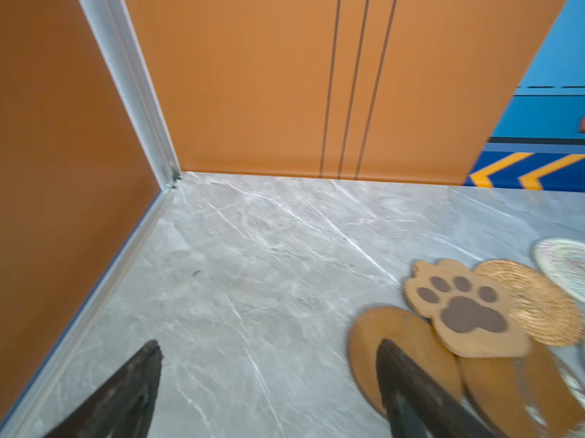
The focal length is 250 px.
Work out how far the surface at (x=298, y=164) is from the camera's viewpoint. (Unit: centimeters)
about 51.8 centimeters
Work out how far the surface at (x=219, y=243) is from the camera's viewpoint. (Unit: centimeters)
about 38.7 centimeters
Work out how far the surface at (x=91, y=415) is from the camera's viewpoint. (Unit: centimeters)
about 5.8 centimeters
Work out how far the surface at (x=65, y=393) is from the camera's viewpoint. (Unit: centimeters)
about 24.8 centimeters
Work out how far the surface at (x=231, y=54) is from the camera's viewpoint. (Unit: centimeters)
about 38.8 centimeters
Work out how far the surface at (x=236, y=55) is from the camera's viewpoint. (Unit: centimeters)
about 38.9 centimeters
